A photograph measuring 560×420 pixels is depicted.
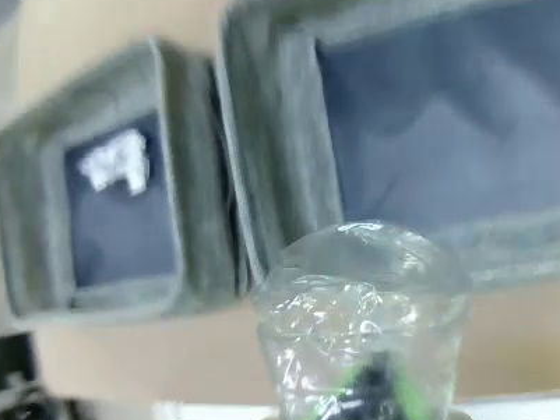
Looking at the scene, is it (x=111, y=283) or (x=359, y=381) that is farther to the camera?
(x=111, y=283)

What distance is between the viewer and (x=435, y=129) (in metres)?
0.336

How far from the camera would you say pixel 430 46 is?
341mm

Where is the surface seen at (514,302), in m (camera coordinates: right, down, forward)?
(0.153, 0.059, 0.304)

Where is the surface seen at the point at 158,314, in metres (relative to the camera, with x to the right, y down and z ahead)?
(-0.093, 0.077, 0.371)

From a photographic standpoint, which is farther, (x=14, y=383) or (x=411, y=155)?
(x=14, y=383)

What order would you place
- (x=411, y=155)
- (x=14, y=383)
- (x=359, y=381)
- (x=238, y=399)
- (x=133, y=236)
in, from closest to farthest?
(x=359, y=381)
(x=411, y=155)
(x=238, y=399)
(x=133, y=236)
(x=14, y=383)

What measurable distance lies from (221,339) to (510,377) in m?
0.243

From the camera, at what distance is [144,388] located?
1.590 ft

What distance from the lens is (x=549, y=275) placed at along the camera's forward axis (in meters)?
0.235

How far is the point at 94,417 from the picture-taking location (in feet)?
6.432

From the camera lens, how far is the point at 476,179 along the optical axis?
0.320m

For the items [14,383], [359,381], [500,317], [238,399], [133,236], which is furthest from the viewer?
[14,383]

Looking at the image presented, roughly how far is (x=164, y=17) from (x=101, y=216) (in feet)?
0.711

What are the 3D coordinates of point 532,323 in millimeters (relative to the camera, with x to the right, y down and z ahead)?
(164, 72, 296)

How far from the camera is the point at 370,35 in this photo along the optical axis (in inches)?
14.27

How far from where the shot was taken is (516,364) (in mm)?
299

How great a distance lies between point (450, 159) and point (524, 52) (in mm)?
92

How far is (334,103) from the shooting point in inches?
14.77

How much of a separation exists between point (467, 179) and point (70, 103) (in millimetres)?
387

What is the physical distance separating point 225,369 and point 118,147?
0.232 metres

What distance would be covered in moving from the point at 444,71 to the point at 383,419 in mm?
291

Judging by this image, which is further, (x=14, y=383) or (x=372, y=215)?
(x=14, y=383)
